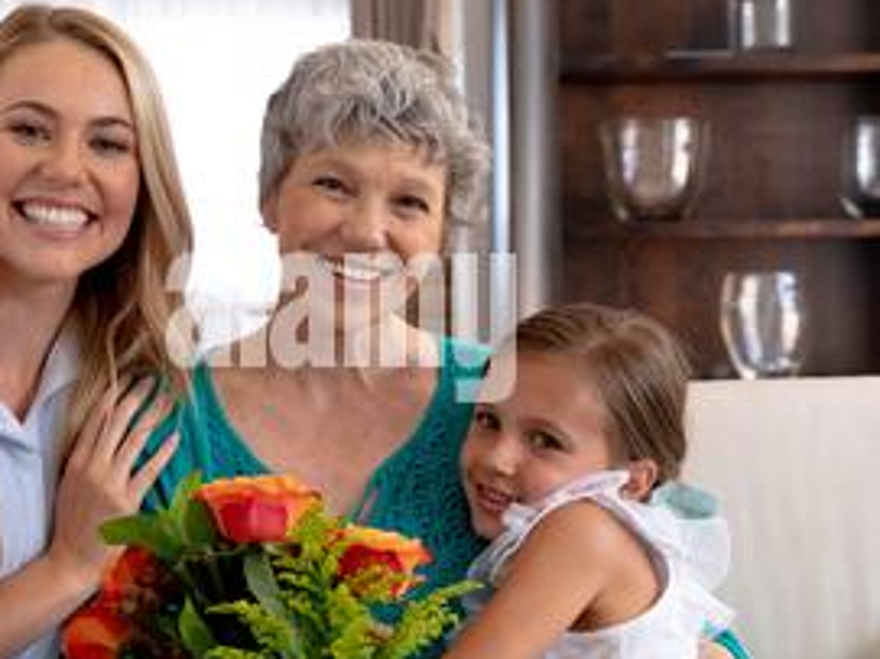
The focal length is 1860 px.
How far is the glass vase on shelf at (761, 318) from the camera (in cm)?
248.6
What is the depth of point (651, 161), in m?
2.75
